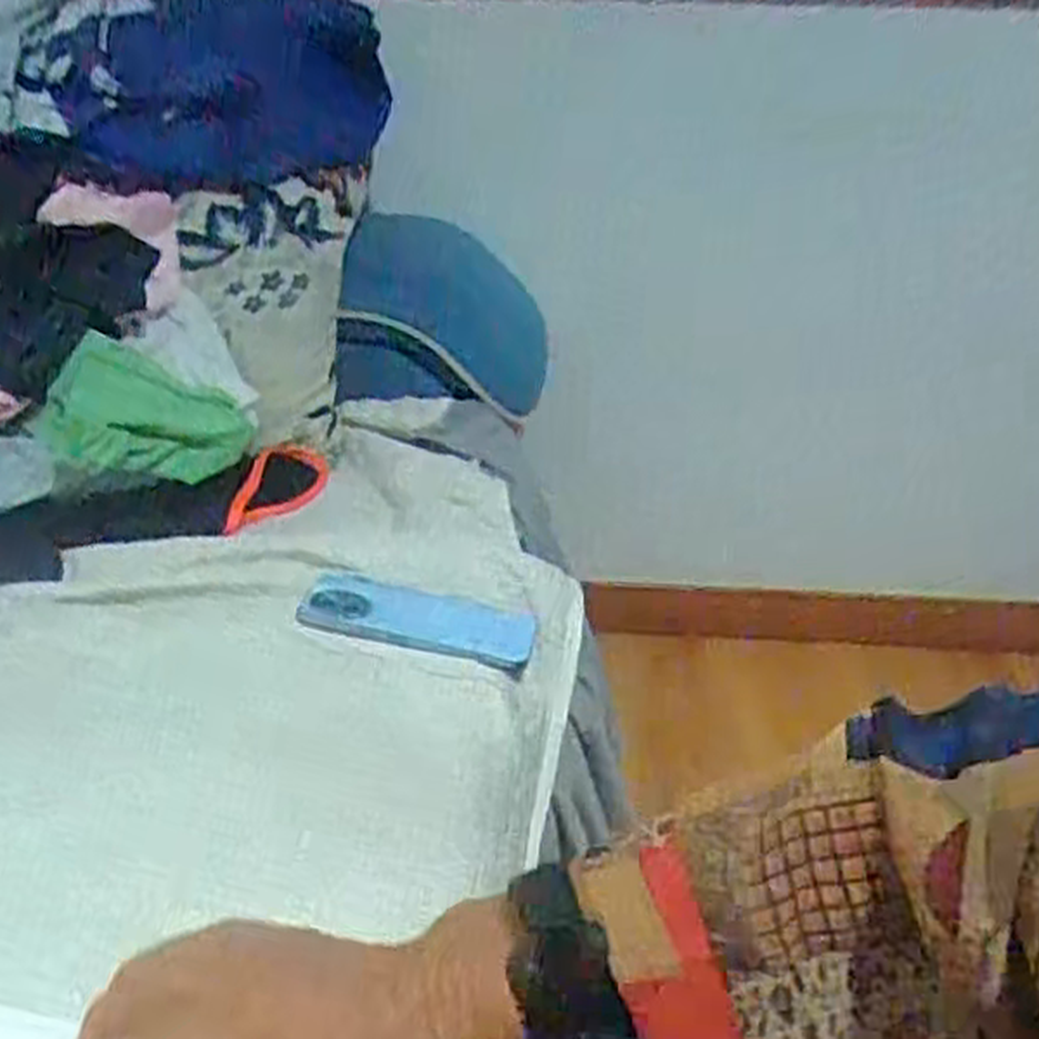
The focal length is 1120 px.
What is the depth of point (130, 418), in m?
0.89
